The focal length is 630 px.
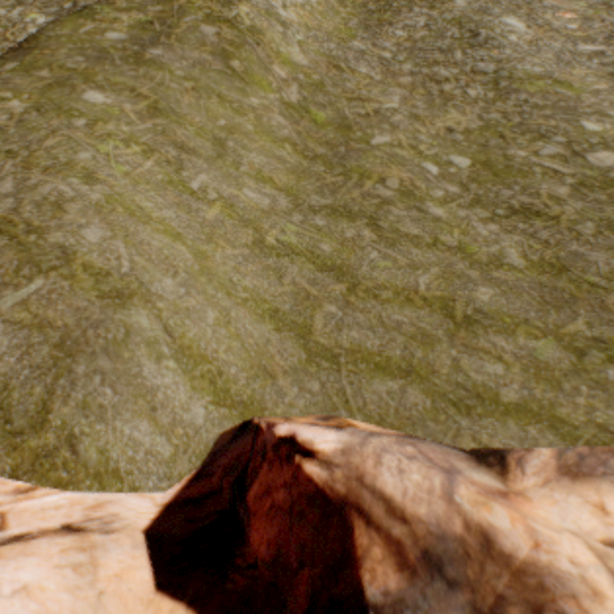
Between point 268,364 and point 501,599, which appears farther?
point 268,364

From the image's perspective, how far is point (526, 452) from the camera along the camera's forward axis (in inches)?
426

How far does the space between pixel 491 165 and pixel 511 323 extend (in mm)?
10055

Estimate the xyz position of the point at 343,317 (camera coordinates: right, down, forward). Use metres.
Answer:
(0.95, 0.16, 16.86)

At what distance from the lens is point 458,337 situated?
16.6 m

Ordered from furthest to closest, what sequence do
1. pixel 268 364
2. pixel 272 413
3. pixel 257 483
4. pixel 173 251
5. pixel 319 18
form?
1. pixel 319 18
2. pixel 173 251
3. pixel 268 364
4. pixel 272 413
5. pixel 257 483

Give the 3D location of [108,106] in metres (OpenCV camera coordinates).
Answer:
(-7.25, -7.36, 21.80)

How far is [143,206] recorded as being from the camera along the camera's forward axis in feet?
57.3

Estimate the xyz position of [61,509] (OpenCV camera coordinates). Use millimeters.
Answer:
(-3873, 3070, 10533)

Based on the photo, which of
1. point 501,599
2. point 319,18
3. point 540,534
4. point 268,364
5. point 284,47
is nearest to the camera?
point 501,599

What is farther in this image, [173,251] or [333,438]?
[173,251]

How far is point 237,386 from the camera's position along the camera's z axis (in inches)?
553

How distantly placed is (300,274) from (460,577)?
10.8 meters

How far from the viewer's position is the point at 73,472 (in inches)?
449

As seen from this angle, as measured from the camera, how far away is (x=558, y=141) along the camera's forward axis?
2618 cm

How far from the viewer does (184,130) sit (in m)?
22.1

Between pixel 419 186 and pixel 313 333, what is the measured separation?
9708mm

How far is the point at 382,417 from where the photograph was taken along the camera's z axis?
46.4 feet

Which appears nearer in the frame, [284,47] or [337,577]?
[337,577]

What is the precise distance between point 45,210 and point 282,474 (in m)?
10.2

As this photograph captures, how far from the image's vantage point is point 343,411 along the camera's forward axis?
14243mm

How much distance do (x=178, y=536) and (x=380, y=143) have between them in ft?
63.0

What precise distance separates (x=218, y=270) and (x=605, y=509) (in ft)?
33.8
